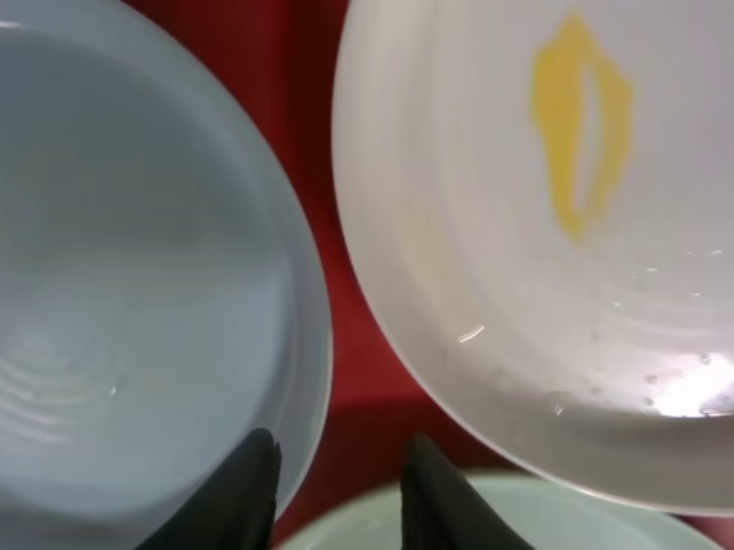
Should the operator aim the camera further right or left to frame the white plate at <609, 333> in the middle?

right

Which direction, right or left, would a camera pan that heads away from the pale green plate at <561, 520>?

left

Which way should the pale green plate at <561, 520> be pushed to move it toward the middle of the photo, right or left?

left

